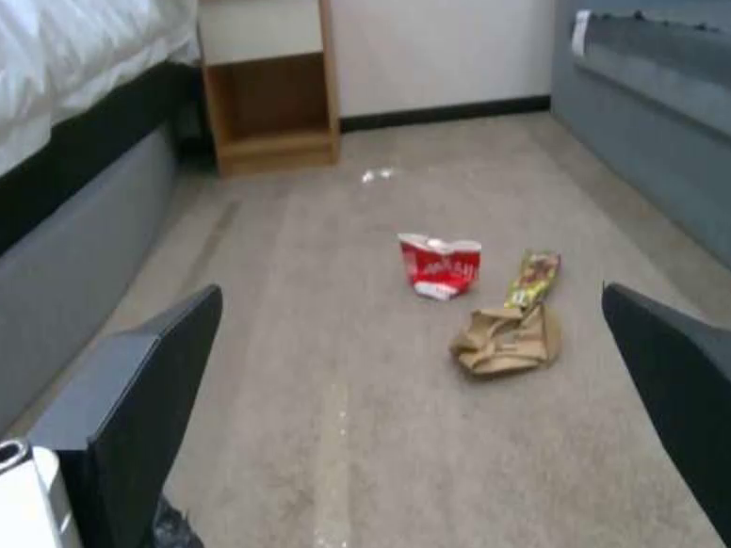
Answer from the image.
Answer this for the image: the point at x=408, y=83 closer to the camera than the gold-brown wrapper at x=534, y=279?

No.

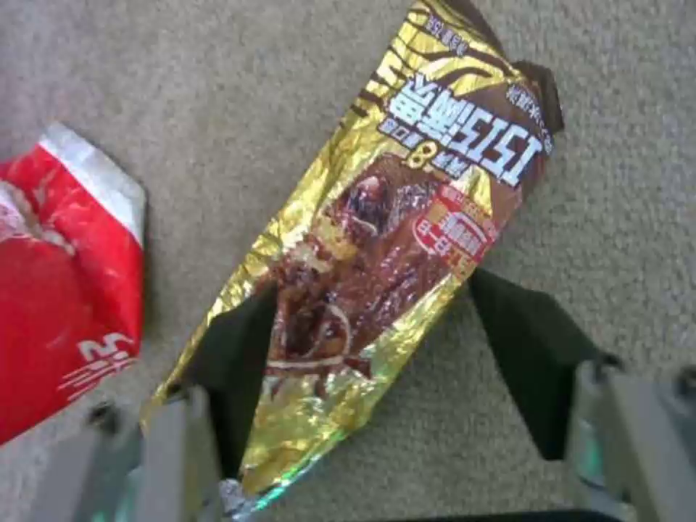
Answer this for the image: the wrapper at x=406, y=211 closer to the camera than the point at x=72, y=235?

Yes.

